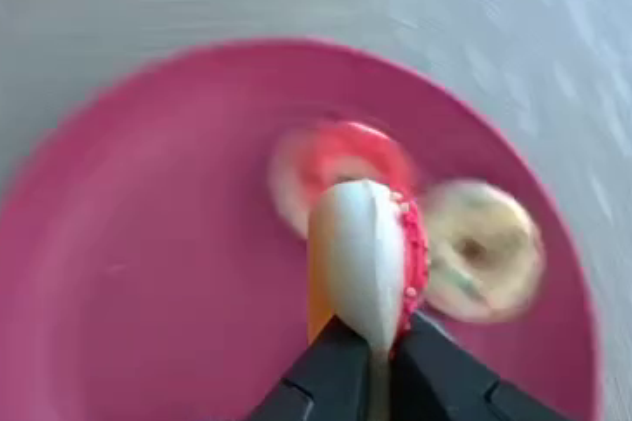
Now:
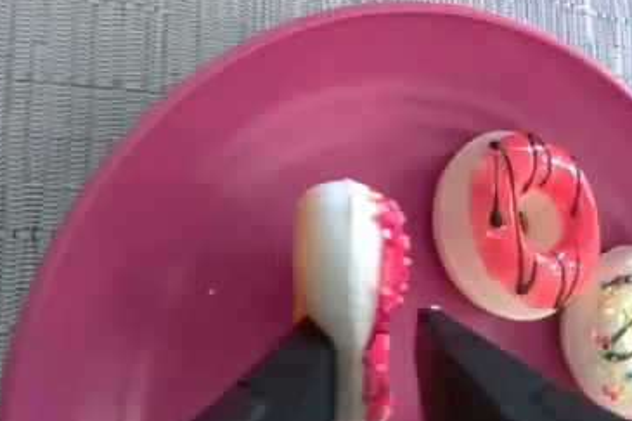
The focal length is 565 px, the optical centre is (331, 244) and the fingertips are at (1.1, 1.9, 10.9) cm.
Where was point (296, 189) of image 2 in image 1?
[169, 175]
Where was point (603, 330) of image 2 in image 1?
[435, 253]
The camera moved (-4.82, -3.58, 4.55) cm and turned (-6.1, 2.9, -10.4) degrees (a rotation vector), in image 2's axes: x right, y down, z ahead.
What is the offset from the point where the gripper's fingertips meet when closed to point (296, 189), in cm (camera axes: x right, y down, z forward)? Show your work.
In image 1: (169, 175)
Lens distortion: small
With the camera's turn undone = (169, 175) rotated by (6.1, -2.9, 10.4) degrees = (155, 80)
Shift in x = 155 - 296 = -141 px
Pixels from centre = 155 - 331 = -176 px
Depth = (focal length × move right - pixels from centre × move ahead) / shift = (565 × (-4.82) - (-176) × 4.55) / (-141) = (-2723.3 - (-800.8)) / (-141) = -1922.5 / (-141) = 13.6 cm
Right of the camera = (x - centre x) × depth / focal length = (296 - 331) × 13.6 / 565 = -0.8 cm
Down from the camera = (y - centre y) × depth / focal length = (189 - 244) × 13.6 / 565 = -1.3 cm
Offset = (right, down, depth) - fingertips = (-0.8, -1.3, 13.6) - (1.1, 1.9, 10.9) = (-1.9, -3.2, 2.7) cm
If I closed now, would that point be between the fingertips? no
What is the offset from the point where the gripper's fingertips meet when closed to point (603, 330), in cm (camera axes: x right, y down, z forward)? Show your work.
In image 1: (435, 253)
Lens distortion: small
With the camera's turn undone = (435, 253) rotated by (6.1, -2.9, 10.4) degrees = (408, 209)
Shift in x = 408 - 603 = -195 px
Pixels from centre = 408 - 331 = 77 px
Depth = (focal length × move right - pixels from centre × move ahead) / shift = (565 × (-4.82) - 77 × 4.55) / (-195) = (-2723.3 - 350.35) / (-195) = -3073.65 / (-195) = 15.8 cm
Right of the camera = (x - centre x) × depth / focal length = (603 - 331) × 15.8 / 565 = 7.6 cm
Down from the camera = (y - centre y) × depth / focal length = (330 - 244) × 15.8 / 565 = 2.4 cm
Offset = (right, down, depth) - fingertips = (7.6, 2.4, 15.8) - (1.1, 1.9, 10.9) = (6.5, 0.5, 4.9) cm
If I closed now, would that point be between the fingertips? no
